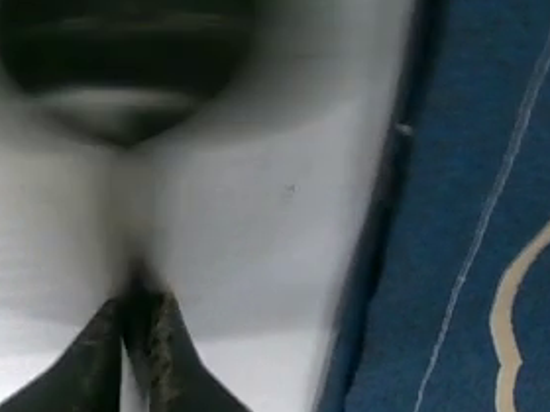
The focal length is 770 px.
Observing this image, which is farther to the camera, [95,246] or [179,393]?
[95,246]

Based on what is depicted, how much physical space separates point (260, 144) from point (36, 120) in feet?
0.112

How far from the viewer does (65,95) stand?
0.346 feet

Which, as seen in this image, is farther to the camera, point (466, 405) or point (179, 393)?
point (466, 405)

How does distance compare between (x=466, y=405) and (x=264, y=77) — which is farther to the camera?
(x=466, y=405)

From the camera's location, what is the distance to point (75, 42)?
0.328 feet

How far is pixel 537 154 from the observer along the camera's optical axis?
12.8cm

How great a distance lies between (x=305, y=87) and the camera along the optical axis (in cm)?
11.4

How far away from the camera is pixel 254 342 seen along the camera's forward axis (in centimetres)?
15.9

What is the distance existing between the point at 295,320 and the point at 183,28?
0.073 m

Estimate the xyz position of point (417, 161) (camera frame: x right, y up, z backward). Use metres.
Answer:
(0.022, 0.007, -0.124)

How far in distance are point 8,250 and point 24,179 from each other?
1.7 cm

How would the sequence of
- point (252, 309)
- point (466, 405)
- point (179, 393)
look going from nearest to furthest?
point (179, 393), point (252, 309), point (466, 405)

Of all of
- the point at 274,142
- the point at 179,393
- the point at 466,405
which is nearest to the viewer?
the point at 179,393

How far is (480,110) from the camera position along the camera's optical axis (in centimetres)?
11.9

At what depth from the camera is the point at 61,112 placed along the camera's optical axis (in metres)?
0.108

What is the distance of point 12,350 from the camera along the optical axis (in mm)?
147

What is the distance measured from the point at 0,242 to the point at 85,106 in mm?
33

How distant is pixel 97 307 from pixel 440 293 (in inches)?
2.58

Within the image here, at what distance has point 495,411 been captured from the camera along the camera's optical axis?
194 mm

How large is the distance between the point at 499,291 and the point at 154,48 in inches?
3.48

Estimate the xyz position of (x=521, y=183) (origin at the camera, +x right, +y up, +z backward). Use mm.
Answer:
(40, 4, -133)

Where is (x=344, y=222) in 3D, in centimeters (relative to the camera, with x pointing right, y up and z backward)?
(1.2, -0.3, -13.7)
